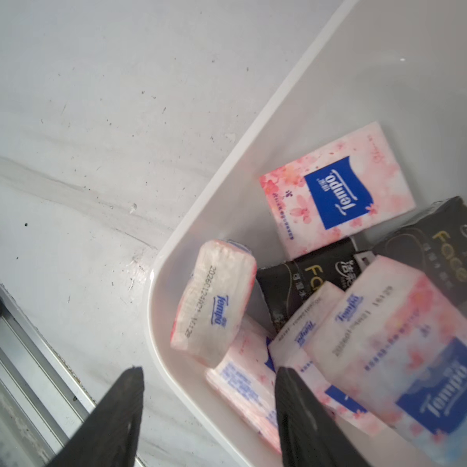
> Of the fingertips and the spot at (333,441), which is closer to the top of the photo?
The fingertips are closer to the top edge than the spot at (333,441).
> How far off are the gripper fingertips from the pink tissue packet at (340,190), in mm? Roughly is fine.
About 121 mm from the pink tissue packet at (340,190).
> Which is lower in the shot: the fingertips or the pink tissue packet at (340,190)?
In the shot, the fingertips appear lower than the pink tissue packet at (340,190).
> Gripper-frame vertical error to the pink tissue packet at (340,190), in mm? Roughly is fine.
The up/down move of the end effector in its own frame that lines it up with the pink tissue packet at (340,190) is 41 mm up.
